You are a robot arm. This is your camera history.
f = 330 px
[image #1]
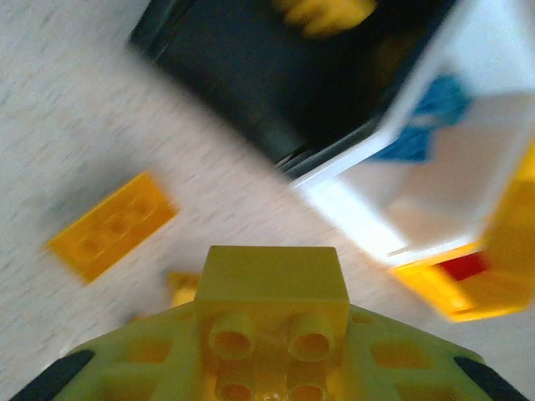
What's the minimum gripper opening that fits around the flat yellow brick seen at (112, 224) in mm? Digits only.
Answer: 31
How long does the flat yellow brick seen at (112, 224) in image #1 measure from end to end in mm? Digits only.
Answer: 62
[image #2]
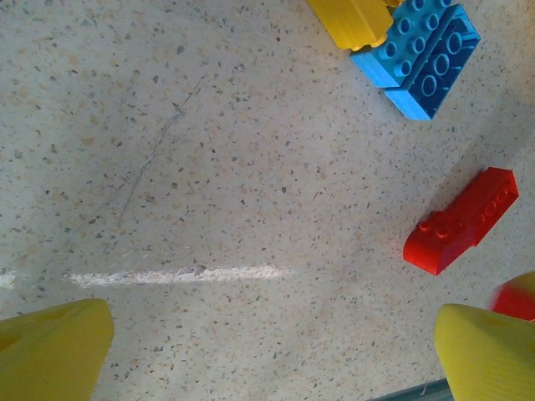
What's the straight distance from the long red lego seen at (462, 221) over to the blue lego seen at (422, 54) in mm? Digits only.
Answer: 133
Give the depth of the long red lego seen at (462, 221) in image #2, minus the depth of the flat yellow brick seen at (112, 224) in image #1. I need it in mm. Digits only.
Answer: 79
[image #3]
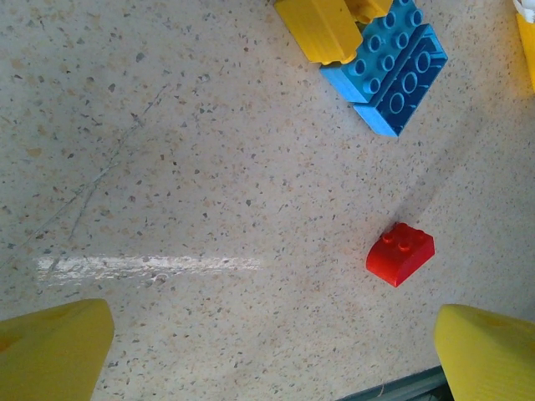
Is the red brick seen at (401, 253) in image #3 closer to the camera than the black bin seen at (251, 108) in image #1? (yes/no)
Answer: No.
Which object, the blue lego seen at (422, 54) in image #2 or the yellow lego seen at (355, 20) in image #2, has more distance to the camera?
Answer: blue lego
